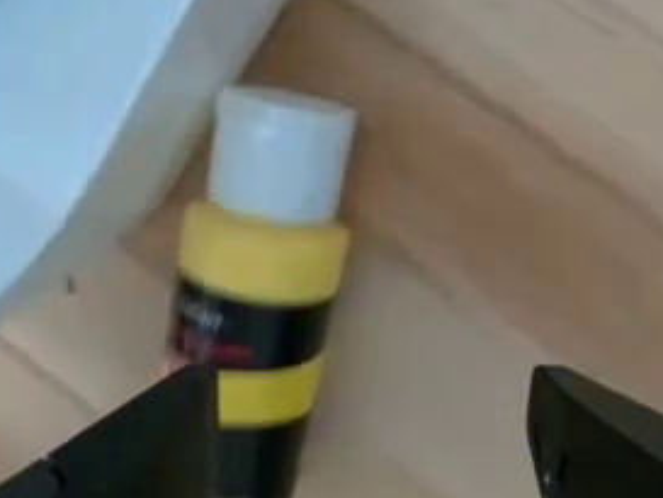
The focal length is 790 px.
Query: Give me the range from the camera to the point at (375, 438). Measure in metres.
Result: 0.186
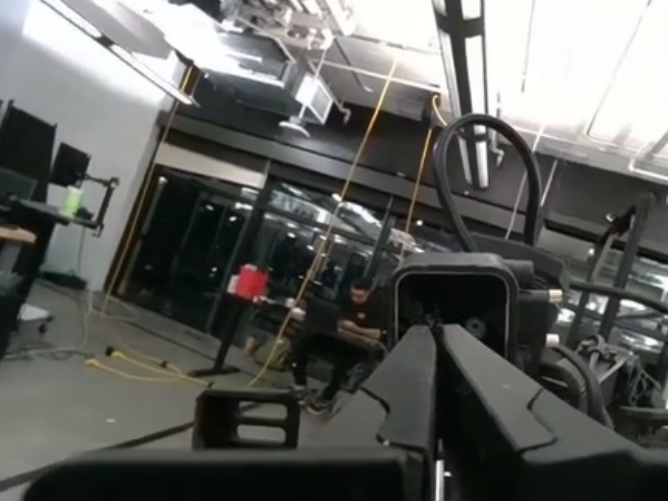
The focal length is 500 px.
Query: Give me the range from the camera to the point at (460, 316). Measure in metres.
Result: 0.182
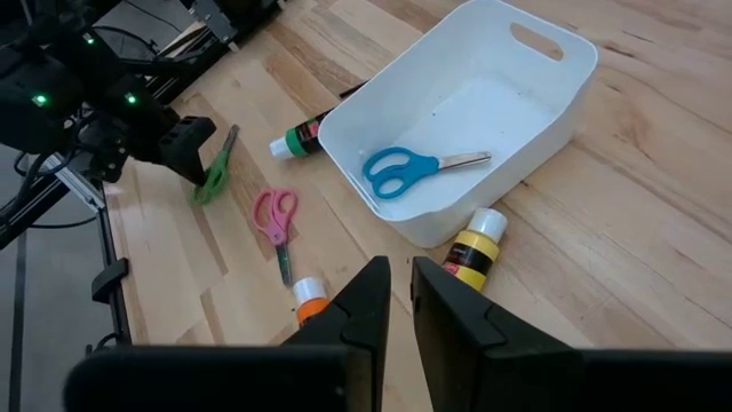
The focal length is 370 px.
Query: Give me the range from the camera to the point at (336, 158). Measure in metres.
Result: 0.320
